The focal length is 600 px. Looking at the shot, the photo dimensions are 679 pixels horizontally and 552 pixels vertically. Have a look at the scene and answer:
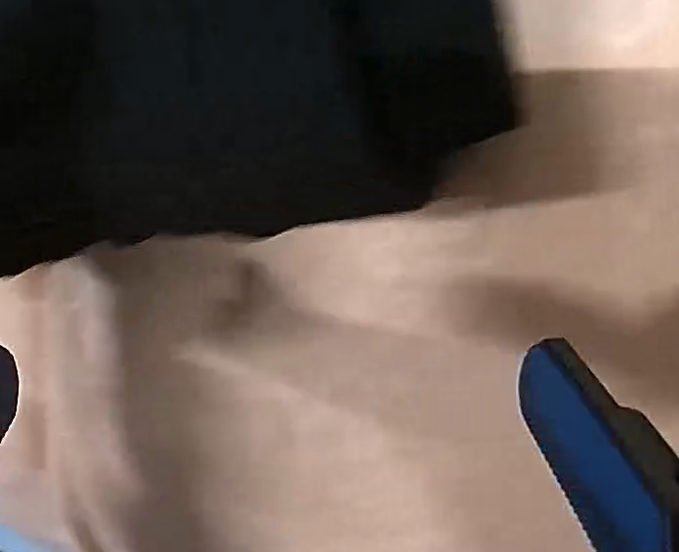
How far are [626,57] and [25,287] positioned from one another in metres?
0.299

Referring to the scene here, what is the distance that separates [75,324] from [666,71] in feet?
0.865

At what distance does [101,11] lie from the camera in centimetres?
15.8

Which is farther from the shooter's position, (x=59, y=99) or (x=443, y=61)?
(x=59, y=99)

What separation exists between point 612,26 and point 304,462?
0.565 ft

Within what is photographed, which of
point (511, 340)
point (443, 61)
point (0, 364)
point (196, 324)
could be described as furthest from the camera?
point (196, 324)

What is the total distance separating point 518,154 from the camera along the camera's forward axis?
164mm

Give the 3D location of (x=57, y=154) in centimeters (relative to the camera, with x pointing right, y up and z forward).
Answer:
(-9.4, 3.8, 18.2)

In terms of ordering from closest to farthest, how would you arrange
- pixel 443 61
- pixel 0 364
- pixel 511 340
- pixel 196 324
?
pixel 0 364
pixel 443 61
pixel 511 340
pixel 196 324

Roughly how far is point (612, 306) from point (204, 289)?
141 mm

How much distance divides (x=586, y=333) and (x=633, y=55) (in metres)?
0.078

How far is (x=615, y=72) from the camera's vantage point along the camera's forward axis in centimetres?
14.9

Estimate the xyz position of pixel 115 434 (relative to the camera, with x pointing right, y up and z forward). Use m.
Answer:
(-0.102, -0.077, 0.263)

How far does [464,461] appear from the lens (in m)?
0.181

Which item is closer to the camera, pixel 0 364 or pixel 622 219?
pixel 0 364

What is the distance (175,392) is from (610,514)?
0.188 meters

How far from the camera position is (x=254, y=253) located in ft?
0.679

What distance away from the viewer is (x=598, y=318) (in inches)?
6.24

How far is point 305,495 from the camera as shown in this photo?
21.1 cm

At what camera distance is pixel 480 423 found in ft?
0.581

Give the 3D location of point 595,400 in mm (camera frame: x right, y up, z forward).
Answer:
(42, -21, 92)

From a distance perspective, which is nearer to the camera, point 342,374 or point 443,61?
point 443,61

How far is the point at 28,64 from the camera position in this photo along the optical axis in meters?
0.180
